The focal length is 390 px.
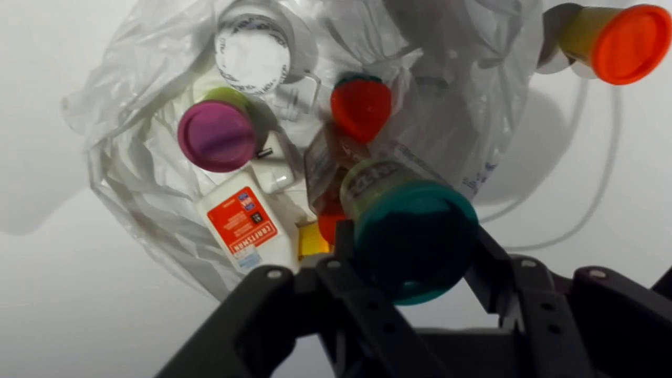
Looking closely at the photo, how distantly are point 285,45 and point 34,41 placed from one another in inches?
7.50

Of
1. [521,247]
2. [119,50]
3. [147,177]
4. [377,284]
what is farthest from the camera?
[521,247]

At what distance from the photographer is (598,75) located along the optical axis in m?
0.263

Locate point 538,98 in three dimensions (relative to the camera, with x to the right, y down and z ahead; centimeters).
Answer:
(17.1, -7.9, 32.7)

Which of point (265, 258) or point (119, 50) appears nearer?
point (119, 50)

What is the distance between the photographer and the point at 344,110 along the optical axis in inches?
11.08

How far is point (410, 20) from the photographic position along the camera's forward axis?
269mm

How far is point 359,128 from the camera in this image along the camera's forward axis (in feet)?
0.930

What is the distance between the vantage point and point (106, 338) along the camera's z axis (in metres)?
0.436

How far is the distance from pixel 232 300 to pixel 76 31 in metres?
0.257

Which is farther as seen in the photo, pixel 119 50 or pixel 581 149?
pixel 581 149

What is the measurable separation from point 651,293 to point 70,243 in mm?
420

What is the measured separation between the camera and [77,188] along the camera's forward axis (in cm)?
32.8

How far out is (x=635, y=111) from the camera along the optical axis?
0.345 m

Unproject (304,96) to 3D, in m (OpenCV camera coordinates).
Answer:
(-0.026, -0.073, 0.298)

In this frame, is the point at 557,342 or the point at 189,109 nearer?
the point at 557,342

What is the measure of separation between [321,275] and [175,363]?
0.157 ft

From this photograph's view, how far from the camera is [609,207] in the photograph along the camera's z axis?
1.339 feet

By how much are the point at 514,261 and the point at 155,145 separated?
272 mm

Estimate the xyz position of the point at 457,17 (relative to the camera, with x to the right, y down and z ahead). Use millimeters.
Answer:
(77, -112, 248)

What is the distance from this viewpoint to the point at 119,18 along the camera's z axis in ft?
0.857

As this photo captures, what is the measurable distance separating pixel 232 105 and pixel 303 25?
3.09 inches

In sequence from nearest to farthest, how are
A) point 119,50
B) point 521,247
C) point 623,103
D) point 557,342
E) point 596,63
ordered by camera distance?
point 557,342 → point 119,50 → point 596,63 → point 623,103 → point 521,247
